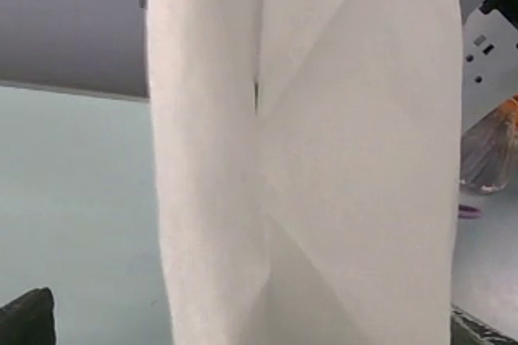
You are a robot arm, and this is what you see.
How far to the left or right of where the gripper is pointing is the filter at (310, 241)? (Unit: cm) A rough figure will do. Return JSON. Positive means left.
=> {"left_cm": -1}
